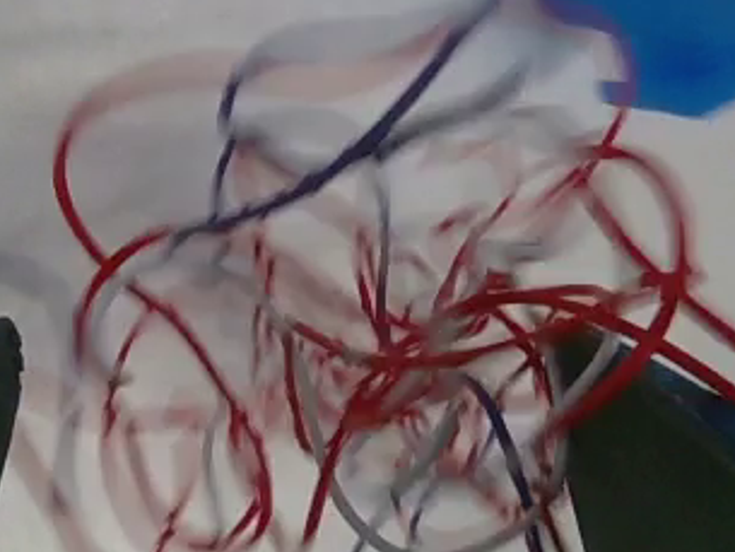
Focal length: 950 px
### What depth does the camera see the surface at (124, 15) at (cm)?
20.9 cm

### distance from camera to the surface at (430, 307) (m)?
0.296 m

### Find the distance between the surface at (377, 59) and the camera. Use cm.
25.7 cm

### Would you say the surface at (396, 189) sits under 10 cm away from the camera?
No

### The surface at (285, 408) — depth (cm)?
27.1 cm

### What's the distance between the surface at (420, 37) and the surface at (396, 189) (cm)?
4.3 cm

